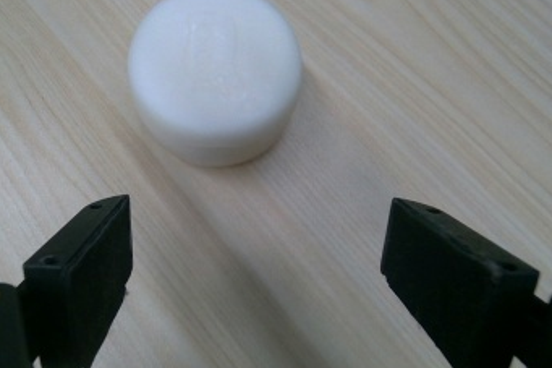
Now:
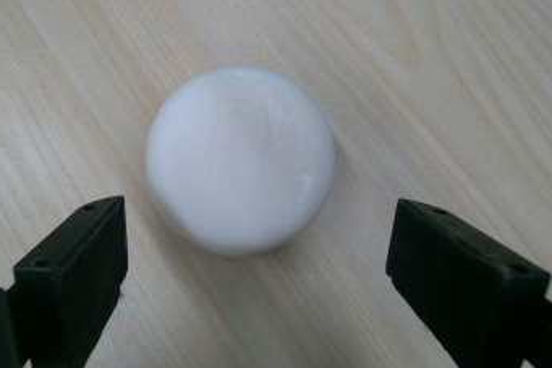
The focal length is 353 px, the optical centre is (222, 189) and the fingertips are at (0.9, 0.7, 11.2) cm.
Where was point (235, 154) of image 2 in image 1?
[207, 56]
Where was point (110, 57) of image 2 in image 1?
[92, 14]
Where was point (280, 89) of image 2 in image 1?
[245, 2]
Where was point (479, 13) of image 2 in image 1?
out of view
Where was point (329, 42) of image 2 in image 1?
out of view
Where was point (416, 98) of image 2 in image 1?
[376, 26]
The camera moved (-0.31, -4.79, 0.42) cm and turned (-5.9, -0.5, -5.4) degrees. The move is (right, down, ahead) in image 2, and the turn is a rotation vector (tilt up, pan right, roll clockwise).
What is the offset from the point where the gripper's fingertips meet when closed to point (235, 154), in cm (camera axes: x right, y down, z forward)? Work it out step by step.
Match in image 1: (207, 56)
Lens distortion: small
Without the rotation = (207, 56) rotated by (5.9, 0.5, 5.4) degrees = (224, 12)
Shift in y = 12 - 154 = -142 px
Pixels from centre = 12 - 189 = -177 px
Depth = (focal length * move down - pixels from centre * move ahead) / shift = (353 * (-4.79) - (-177) * 0.42) / (-142) = (-1690.87 - (-74.34)) / (-142) = -1616.53 / (-142) = 11.4 cm
Right of the camera = (x - centre x) * depth / focal length = (235 - 222) * 11.4 / 353 = 0.4 cm
Down from the camera = (y - centre y) * depth / focal length = (154 - 189) * 11.4 / 353 = -1.1 cm
From the fingertips = (right, down, depth) - fingertips = (0.4, -1.1, 11.4) - (0.9, 0.7, 11.2) = (-0.5, -1.8, 0.2) cm
If I closed now, would that point be between the fingertips? maybe
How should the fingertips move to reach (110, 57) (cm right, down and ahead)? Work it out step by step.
Match in image 1: (92, 14)
Lens distortion: small
Without the rotation = (92, 14) rotated by (5.9, 0.5, 5.4) degrees = (107, -46)
Shift in y = -46 - 57 = -103 px
Pixels from centre = -46 - 189 = -235 px
Depth = (focal length * move down - pixels from centre * move ahead) / shift = (353 * (-4.79) - (-235) * 0.42) / (-103) = (-1690.87 - (-98.7)) / (-103) = -1592.17 / (-103) = 15.5 cm
Right of the camera = (x - centre x) * depth / focal length = (110 - 222) * 15.5 / 353 = -4.9 cm
Down from the camera = (y - centre y) * depth / focal length = (57 - 189) * 15.5 / 353 = -5.8 cm
From the fingertips = (right, down, depth) - fingertips = (-4.9, -5.8, 15.5) - (0.9, 0.7, 11.2) = (-5.8, -6.5, 4.3) cm
If I closed now, would that point be between the fingertips? no
